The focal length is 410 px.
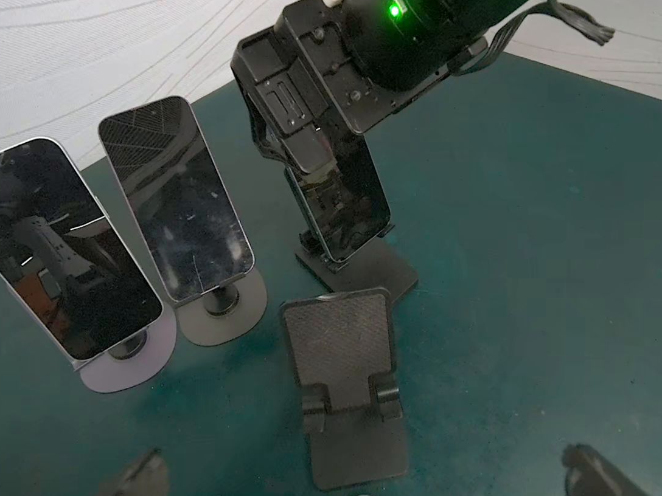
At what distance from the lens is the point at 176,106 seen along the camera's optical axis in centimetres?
33.6

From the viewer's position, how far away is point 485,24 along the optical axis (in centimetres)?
15.0

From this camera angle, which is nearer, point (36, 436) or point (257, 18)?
point (36, 436)

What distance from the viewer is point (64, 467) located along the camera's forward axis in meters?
0.332

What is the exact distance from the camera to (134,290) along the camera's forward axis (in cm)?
32.5

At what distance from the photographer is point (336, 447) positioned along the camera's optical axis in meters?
0.303

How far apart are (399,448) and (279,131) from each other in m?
0.223

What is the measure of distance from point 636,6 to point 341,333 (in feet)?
1.894

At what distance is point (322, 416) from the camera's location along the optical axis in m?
0.287

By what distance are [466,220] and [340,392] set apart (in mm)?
229

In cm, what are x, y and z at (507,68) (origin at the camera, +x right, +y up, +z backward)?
(26.2, 24.8, -57.8)

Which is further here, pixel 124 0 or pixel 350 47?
pixel 124 0

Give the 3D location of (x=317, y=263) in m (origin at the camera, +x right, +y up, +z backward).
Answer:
(-0.012, -0.014, -0.405)

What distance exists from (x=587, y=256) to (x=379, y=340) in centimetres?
25.1

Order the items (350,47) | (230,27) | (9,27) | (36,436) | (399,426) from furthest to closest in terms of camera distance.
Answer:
1. (230,27)
2. (9,27)
3. (36,436)
4. (399,426)
5. (350,47)

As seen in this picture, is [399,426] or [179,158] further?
[179,158]

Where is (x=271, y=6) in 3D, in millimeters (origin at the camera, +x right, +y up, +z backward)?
(-93, 364, -659)

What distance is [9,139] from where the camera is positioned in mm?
492

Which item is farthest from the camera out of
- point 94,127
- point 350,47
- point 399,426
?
point 94,127

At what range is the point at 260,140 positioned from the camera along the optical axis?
26.2 cm

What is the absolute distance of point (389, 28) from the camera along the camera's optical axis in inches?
6.71

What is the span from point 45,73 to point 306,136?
0.430 metres

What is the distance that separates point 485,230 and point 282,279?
212 mm
